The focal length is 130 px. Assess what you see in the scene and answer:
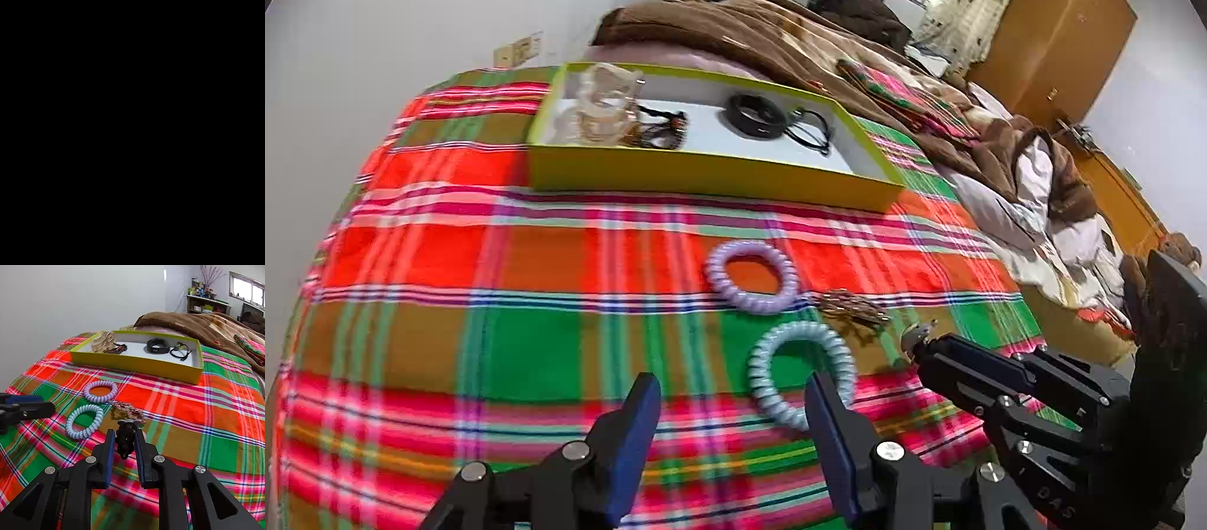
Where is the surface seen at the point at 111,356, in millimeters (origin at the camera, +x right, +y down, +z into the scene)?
(-38, -76, 240)

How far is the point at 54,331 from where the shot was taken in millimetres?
769

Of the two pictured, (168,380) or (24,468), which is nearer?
(24,468)

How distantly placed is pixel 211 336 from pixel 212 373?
38.2 centimetres

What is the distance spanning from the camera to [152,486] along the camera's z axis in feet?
0.207

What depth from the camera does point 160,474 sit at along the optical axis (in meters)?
0.066

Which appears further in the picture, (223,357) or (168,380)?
(223,357)

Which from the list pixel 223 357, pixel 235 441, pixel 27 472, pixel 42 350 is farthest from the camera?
pixel 42 350

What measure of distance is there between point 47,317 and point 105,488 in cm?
103.5

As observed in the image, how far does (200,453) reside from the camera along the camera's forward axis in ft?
0.431

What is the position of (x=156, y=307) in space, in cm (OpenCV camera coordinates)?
(31.4, -109.6, 135.5)

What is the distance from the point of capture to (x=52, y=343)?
0.807 metres

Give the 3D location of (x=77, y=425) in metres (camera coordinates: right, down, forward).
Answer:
(-0.074, 0.038, 0.167)

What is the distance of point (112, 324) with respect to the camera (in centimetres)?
109.9

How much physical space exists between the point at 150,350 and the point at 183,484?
282 millimetres

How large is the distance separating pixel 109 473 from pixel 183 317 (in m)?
0.666

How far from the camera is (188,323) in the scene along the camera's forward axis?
0.492 m

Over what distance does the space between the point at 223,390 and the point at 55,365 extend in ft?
1.217

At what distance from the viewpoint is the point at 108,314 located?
101.8 cm

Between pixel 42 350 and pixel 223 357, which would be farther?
pixel 42 350

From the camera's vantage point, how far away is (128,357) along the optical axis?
0.754 feet

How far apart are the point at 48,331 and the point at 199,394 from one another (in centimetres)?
99.7

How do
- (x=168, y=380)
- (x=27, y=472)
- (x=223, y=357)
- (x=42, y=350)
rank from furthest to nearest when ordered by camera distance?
1. (x=42, y=350)
2. (x=223, y=357)
3. (x=168, y=380)
4. (x=27, y=472)
